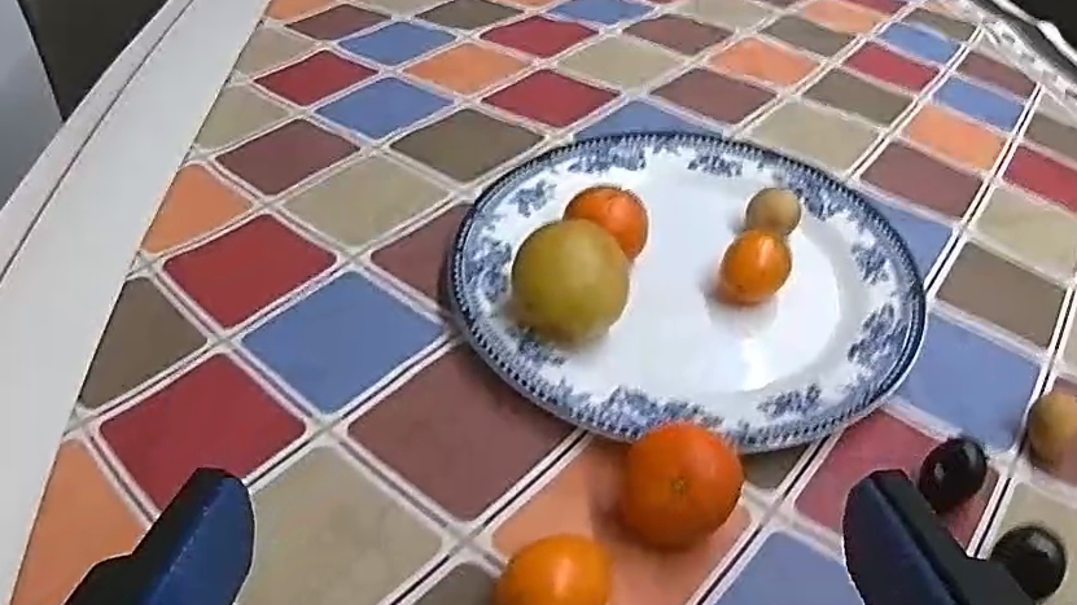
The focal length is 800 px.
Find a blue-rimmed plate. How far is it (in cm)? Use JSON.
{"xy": [776, 376], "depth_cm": 31.5}
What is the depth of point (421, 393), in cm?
31.4
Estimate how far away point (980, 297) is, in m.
0.36
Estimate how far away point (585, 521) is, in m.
0.27
